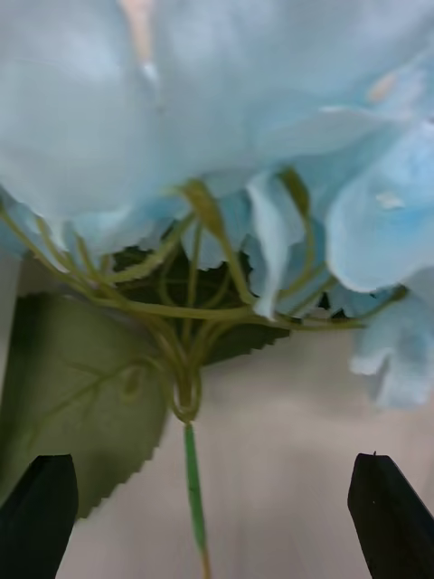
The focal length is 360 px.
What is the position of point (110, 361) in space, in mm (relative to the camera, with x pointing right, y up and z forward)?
(-41, -28, 140)

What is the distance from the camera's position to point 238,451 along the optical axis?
0.150 meters

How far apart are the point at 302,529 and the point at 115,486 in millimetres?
84

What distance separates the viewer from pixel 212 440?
0.485ft

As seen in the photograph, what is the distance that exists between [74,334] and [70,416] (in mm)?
32

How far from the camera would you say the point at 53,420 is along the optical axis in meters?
0.136

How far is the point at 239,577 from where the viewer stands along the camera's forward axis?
15.1cm

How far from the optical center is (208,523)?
14.8cm

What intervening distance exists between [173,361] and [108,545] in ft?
0.260

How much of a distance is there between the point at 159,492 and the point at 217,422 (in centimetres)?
3.7

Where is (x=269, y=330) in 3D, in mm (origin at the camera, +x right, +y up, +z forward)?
(23, -17, 147)

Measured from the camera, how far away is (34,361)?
0.137 m

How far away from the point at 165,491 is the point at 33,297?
0.313 feet

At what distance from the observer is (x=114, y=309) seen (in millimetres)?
140

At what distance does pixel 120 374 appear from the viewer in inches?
5.54

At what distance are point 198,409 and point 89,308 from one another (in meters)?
0.060

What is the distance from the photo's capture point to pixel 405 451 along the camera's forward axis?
0.162 m

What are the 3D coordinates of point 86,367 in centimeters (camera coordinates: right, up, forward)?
(-5.1, -3.1, 13.9)
